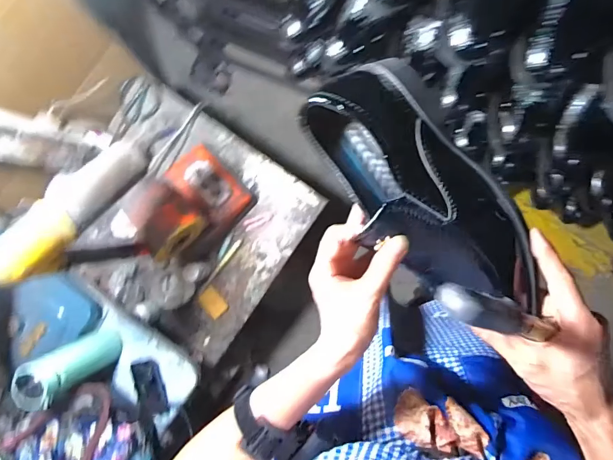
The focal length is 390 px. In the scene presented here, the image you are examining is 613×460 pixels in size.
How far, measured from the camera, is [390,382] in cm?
44.2

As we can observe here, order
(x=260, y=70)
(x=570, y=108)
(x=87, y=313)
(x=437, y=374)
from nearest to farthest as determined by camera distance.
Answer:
(x=437, y=374)
(x=570, y=108)
(x=87, y=313)
(x=260, y=70)

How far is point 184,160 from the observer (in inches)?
33.90

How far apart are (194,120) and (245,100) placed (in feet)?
1.48

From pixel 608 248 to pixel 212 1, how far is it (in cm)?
141.7

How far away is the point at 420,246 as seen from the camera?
0.34 m

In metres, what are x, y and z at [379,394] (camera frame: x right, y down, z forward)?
(0.082, 0.186, 0.438)

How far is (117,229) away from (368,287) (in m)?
0.82

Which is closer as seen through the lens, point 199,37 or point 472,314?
point 472,314

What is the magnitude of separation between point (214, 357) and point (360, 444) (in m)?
0.69

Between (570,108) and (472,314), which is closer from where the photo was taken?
(472,314)

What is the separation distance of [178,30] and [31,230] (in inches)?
34.25

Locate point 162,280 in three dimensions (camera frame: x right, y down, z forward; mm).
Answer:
(-361, 127, 957)

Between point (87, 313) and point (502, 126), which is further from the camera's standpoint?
point (87, 313)

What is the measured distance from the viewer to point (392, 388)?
43.6 centimetres

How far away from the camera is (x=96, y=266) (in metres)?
0.86

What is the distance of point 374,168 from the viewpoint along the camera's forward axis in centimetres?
35.5

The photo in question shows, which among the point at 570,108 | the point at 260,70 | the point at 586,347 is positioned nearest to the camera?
the point at 586,347

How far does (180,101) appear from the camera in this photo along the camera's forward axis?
0.96 metres

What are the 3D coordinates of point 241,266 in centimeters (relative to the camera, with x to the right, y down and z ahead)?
(-16.1, 8.9, 94.5)

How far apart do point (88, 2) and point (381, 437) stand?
102.2 cm

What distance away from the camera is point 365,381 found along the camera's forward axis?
1.558 ft

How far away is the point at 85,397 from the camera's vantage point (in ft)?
2.28
